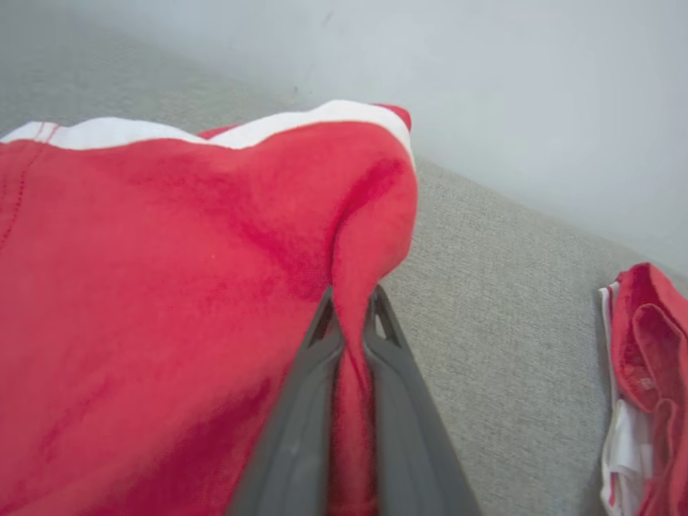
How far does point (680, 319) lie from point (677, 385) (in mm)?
39

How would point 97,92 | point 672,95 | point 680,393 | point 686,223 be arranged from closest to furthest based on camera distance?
point 680,393 < point 97,92 < point 672,95 < point 686,223

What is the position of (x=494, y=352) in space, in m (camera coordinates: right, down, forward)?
(0.079, 0.050, 0.175)

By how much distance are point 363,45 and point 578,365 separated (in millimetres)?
358

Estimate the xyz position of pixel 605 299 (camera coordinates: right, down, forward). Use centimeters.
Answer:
(16.5, 2.6, 20.7)

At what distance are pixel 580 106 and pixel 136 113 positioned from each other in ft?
1.258

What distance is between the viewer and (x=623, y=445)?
0.474ft

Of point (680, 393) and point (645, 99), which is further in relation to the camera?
point (645, 99)

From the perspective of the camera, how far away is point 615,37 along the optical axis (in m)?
0.292

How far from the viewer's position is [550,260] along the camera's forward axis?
22.9 cm

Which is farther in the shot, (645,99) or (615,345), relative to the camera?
(645,99)

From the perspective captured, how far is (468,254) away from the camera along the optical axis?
0.215m

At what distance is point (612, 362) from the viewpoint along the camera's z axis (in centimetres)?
17.4

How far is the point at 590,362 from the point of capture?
0.599 ft

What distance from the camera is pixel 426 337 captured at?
173mm

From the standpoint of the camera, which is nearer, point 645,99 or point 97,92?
point 97,92

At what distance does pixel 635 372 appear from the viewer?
0.165m

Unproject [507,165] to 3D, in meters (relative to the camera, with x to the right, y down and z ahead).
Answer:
(0.191, -0.108, 0.404)

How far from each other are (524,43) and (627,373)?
302 mm

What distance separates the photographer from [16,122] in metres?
0.213

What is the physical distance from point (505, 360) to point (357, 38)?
13.80 inches

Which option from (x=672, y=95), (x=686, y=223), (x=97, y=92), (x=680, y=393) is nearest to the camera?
(x=680, y=393)

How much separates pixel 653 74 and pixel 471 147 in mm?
172
